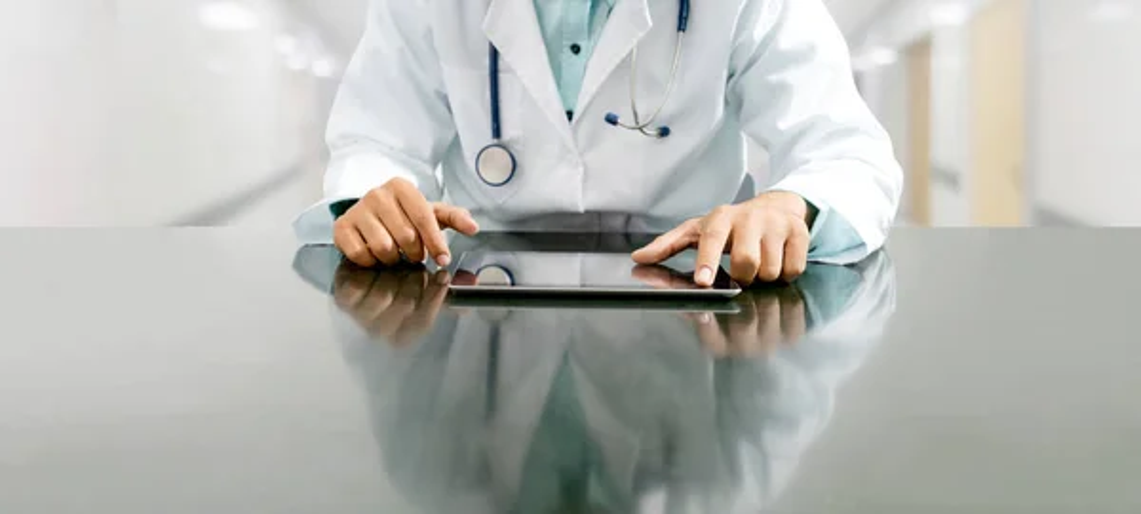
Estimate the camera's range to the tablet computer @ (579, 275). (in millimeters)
Somewhere near 1348 mm.
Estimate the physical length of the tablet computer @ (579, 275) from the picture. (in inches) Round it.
Best guess, 9 in.
